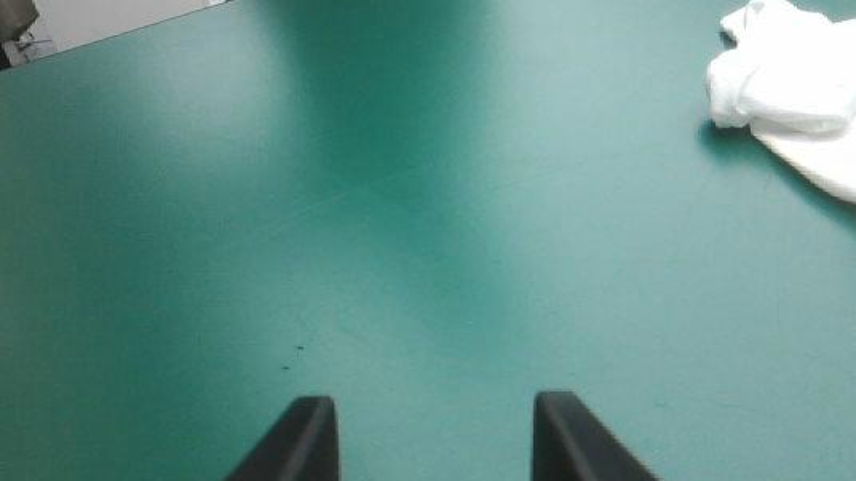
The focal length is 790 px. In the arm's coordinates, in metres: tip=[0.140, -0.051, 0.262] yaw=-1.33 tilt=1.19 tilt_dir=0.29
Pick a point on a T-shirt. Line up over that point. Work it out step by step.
T-shirt: at (840, 96)
Going straight down, the gripper lands: below the picture
Gap right in the picture ~ 0.220 m
Gap up in the picture ~ 0.326 m
Picture right, in the arm's axes = (cos(yaw), sin(yaw)) = (cos(-1.33), sin(-1.33)) = (0.238, -0.971)
Picture up, in the arm's axes = (-sin(yaw), cos(yaw)) = (0.971, 0.238)
Move = gap right * picture right + gap up * picture up = 0.220 * (0.238, -0.971) + 0.326 * (0.971, 0.238) = (0.369, -0.136) m
Goal = tip + move = (0.140, -0.051) + (0.369, -0.136) = (0.509, -0.187) m
Distance to move = sqrt(0.369**2 + (-0.136)**2) = 0.393 m
Already lined up (within 0.02 m)? 0.393 >= 0.02, so no
